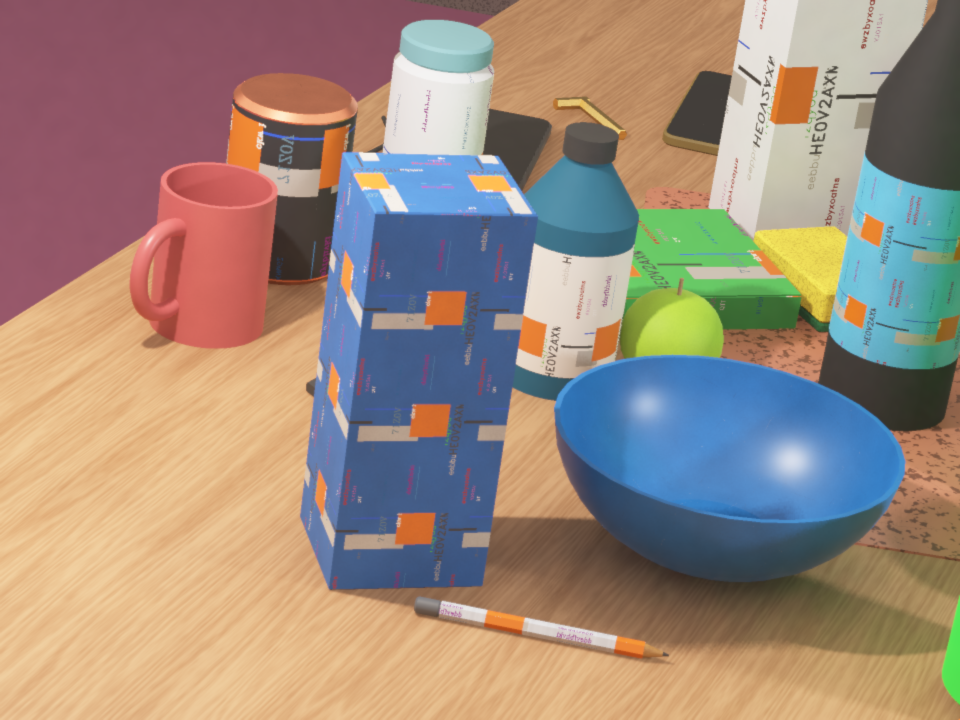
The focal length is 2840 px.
Range to the pencil at pixel column 535, row 628?
a) 2.6 m
b) 1.4 m
c) 0.4 m
d) 0.7 m
b
Along the viewing direction, how far away is the can at pixel column 298, row 160?
a) 1.7 m
b) 2.5 m
a
What is the distance between the surface at column 111, row 225 and the bottle at pixel column 576, row 264, measured point to point?
a) 0.9 m
b) 1.8 m
b
